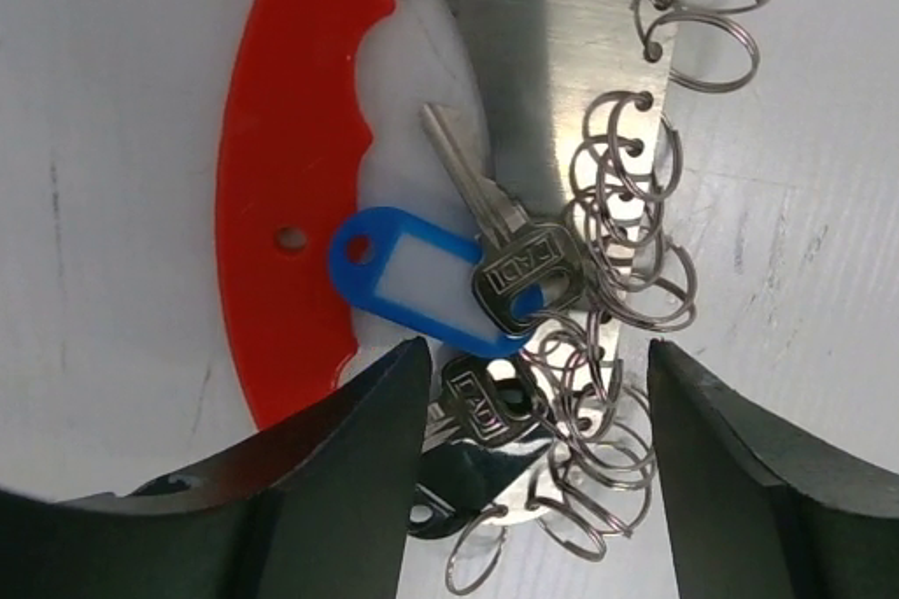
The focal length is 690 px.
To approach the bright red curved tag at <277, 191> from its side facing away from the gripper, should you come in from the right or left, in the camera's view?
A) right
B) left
B) left
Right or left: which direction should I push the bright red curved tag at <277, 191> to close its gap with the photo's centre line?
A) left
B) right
B) right
